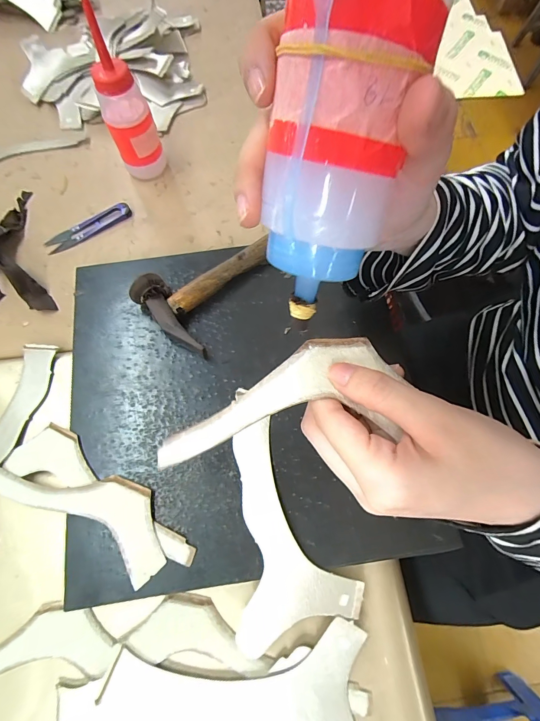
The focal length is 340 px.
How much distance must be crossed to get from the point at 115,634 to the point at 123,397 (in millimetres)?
180

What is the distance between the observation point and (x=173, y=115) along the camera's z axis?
17.71 inches

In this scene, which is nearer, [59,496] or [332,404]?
[332,404]

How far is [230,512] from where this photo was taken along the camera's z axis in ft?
0.894

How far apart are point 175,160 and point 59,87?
20.5cm

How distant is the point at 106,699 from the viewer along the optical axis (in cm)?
24.3

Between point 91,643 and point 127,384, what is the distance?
0.648ft

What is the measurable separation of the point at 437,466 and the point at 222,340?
220 millimetres

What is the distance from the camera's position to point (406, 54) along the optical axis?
0.346 ft

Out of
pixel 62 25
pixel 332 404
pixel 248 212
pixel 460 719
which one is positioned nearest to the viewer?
pixel 248 212

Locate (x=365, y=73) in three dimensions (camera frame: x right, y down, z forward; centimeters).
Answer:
(2.9, -8.8, 10.6)

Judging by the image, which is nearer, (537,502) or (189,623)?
(537,502)

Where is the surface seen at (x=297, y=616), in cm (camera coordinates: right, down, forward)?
(2.0, 18.8, 25.4)

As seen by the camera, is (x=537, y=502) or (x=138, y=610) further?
(x=138, y=610)

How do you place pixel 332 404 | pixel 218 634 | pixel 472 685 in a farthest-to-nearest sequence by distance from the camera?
pixel 472 685 > pixel 218 634 > pixel 332 404

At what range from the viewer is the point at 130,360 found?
12.45 inches

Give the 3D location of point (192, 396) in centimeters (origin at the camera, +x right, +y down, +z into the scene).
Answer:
(-6.8, 3.2, 30.5)

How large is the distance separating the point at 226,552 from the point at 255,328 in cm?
18.9

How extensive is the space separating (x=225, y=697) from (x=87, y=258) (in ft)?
1.365

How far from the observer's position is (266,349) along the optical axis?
32.1 cm

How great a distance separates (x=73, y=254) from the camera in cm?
38.4

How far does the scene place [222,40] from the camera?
0.519 metres

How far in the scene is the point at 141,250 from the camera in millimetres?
388
